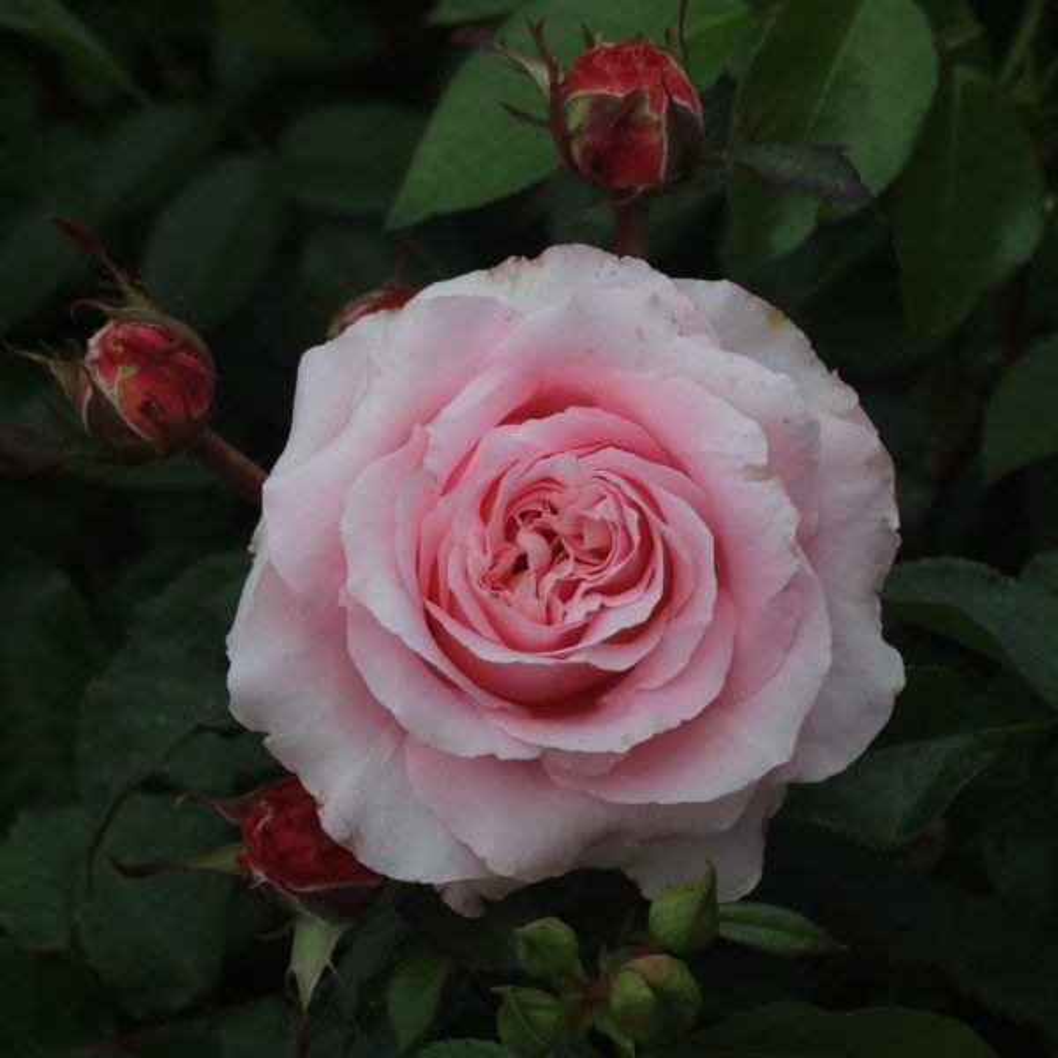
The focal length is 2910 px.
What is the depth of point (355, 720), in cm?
38.7
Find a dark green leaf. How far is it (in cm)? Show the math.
Location: (965, 205)
Opposite edges: (930, 346), (990, 81)
Size in pixels = √((990 - 930)² + (346 - 81)²) = 272 px
True size ≈ 4.6 cm
Depth = focal length × true size / size in pixels = 2910 × 4.6 / 272 = 49.2 cm
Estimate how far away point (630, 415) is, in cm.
39.2
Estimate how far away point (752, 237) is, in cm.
46.3
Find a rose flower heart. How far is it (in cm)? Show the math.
Location: (568, 581)
Opposite edges: (267, 739), (864, 417)
Size in pixels = √((864 - 267)² + (739 - 417)²) = 678 px
True size ≈ 9.0 cm
Depth = focal length × true size / size in pixels = 2910 × 9.0 / 678 = 38.6 cm
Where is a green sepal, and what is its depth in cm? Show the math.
Location: (312, 953)
Opposite edges: (302, 1011), (321, 919)
Size in pixels = √((321 - 302)² + (1011 - 919)²) = 94 px
True size ≈ 1.3 cm
Depth = focal length × true size / size in pixels = 2910 × 1.3 / 94 = 40.2 cm
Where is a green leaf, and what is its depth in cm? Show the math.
Location: (833, 1035)
Opposite edges: (660, 1057), (977, 1035)
Size in pixels = √((977 - 660)² + (1057 - 1035)²) = 318 px
True size ≈ 4.3 cm
Depth = focal length × true size / size in pixels = 2910 × 4.3 / 318 = 39.3 cm
